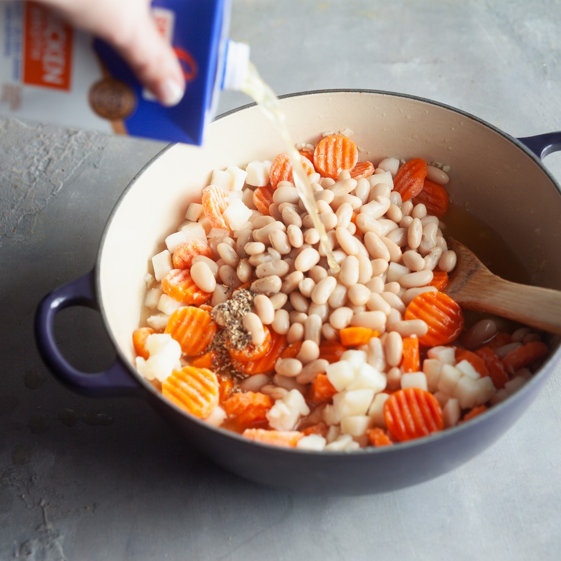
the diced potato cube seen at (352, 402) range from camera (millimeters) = 521
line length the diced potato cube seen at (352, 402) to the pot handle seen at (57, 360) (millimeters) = 154
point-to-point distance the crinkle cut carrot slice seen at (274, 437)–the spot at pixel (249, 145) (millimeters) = 212
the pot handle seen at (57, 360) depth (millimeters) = 481
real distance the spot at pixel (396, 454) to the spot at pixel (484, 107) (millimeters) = 387
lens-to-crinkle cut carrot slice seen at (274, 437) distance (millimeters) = 510
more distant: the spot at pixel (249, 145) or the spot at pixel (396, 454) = spot at pixel (249, 145)
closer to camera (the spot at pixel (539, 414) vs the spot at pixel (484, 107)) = spot at pixel (539, 414)
